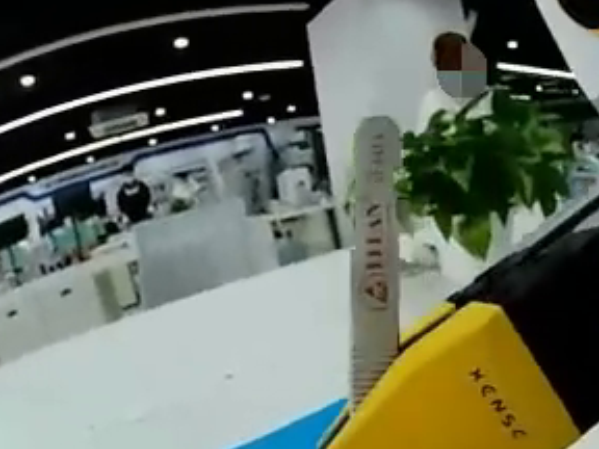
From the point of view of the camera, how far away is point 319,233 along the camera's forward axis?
4.080 meters

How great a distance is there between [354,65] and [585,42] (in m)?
3.193

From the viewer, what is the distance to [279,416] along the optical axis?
431 millimetres

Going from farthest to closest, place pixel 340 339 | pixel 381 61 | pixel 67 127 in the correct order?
pixel 67 127 → pixel 381 61 → pixel 340 339

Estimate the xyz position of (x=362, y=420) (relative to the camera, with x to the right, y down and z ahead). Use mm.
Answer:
(10, 32, 65)

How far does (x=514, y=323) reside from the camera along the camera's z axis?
0.055 m

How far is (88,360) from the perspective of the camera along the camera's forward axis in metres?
0.764

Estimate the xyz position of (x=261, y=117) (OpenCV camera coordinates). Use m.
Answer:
(-0.514, -1.364, 5.471)

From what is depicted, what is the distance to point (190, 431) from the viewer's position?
439 mm

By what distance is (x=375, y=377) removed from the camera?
0.265 ft

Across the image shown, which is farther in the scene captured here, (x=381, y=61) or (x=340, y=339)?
(x=381, y=61)

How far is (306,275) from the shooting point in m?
1.034

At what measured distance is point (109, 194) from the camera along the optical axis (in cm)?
501.7

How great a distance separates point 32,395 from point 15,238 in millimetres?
4697

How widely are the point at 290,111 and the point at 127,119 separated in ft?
6.656

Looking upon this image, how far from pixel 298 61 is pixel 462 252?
178.00 inches

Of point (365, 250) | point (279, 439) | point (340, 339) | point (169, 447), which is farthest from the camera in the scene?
point (340, 339)

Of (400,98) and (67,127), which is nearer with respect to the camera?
(400,98)

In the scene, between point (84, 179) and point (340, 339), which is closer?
point (340, 339)

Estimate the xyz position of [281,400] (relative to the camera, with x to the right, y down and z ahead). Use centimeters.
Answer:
(-2.4, 19.6, 46.8)

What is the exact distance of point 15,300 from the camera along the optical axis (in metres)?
2.261

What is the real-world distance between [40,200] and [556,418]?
18.987ft

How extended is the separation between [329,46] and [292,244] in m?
1.759
